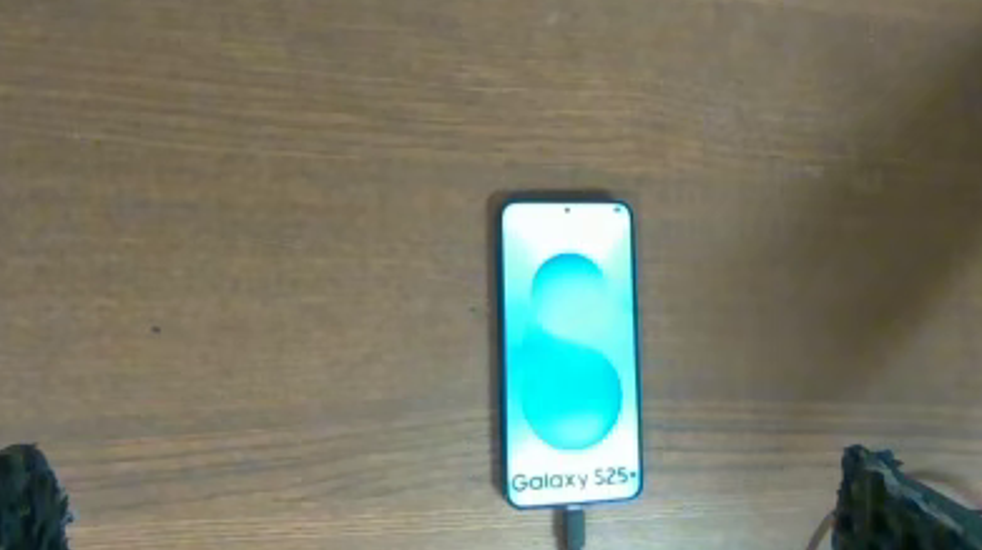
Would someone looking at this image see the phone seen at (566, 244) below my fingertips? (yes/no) No
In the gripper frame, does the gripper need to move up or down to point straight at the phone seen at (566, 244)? Down
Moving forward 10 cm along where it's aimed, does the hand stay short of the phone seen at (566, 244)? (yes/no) Yes
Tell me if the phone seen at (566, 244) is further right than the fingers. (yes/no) Yes
